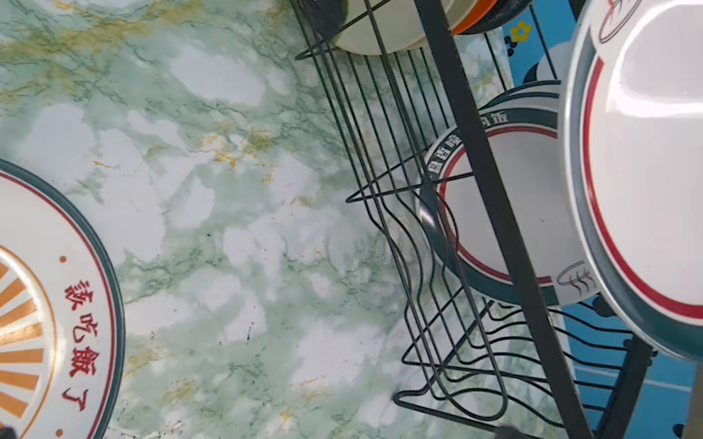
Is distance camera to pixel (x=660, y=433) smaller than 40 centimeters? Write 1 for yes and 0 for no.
0
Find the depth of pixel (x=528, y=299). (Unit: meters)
Looks like 0.318 meters.
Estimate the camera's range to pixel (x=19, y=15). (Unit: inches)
Maybe 9.3 inches.
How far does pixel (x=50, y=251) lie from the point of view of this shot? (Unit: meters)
Roughly 0.227 meters from the viewpoint.
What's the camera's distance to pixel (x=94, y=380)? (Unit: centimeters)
Roughly 23.4 centimeters.
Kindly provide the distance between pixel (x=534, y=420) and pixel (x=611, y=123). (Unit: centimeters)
About 50.8 centimeters.
